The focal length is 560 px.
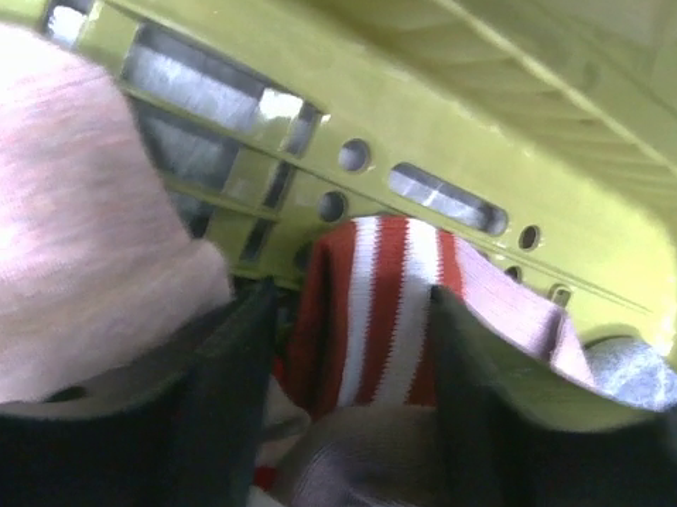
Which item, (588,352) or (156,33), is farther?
(588,352)

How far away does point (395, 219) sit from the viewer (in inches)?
6.19

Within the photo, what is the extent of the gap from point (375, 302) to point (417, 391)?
26mm

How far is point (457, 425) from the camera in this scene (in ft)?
0.327

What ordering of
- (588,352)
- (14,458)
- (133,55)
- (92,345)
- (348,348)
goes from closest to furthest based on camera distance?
(14,458), (92,345), (133,55), (348,348), (588,352)

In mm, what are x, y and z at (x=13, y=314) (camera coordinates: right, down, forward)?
(-53, 10, 95)

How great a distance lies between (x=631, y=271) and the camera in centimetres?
21.7

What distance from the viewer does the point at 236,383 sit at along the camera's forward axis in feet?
0.361

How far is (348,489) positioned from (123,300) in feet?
0.201

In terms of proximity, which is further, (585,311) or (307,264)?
(585,311)

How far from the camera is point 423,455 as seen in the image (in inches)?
4.74

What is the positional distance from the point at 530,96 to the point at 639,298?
0.116 m

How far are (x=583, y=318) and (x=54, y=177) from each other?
0.188m

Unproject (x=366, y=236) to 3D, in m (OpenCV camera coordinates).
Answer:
(0.008, -0.005, 0.150)

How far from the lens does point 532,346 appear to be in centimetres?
18.4

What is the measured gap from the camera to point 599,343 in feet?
0.691

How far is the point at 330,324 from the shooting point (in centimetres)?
14.6
